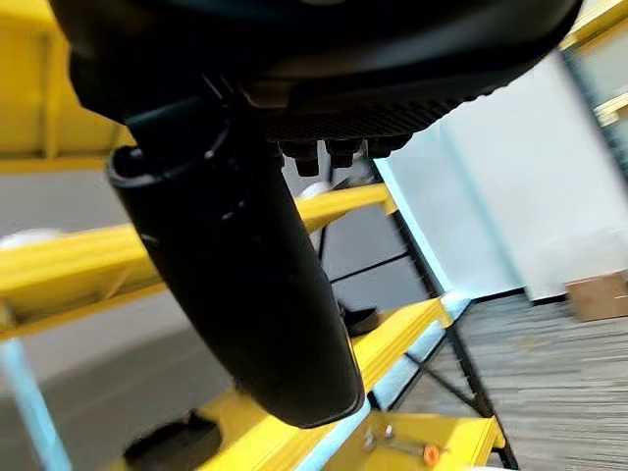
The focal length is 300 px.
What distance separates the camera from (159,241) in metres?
0.060

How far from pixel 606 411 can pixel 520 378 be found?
14.15 inches

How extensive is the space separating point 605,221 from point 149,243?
6.576 feet

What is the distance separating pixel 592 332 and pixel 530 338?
25.8 centimetres

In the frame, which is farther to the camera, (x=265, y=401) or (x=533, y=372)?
(x=533, y=372)

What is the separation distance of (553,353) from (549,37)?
1.717 metres

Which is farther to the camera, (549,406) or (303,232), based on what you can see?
(549,406)

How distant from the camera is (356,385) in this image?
3.89 inches

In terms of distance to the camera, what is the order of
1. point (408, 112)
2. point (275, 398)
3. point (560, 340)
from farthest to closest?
point (560, 340), point (275, 398), point (408, 112)

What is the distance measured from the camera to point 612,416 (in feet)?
2.921

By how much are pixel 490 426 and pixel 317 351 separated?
2.952 ft

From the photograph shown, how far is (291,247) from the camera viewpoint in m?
0.066

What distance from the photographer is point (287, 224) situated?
0.065m

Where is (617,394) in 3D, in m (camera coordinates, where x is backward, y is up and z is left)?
(-0.949, -0.491, -0.998)

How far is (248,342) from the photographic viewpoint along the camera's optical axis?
0.076 m

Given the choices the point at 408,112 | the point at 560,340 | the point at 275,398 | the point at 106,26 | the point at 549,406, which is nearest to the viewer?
the point at 106,26

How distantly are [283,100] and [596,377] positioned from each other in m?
1.532

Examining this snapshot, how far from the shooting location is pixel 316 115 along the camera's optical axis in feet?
0.217

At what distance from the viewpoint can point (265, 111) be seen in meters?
0.064

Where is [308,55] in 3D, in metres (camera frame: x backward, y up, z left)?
(-0.051, 0.033, 0.001)

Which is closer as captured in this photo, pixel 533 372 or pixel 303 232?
pixel 303 232

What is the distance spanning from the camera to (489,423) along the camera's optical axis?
2.450 feet

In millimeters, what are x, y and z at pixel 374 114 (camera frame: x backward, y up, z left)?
(-66, 29, -14)
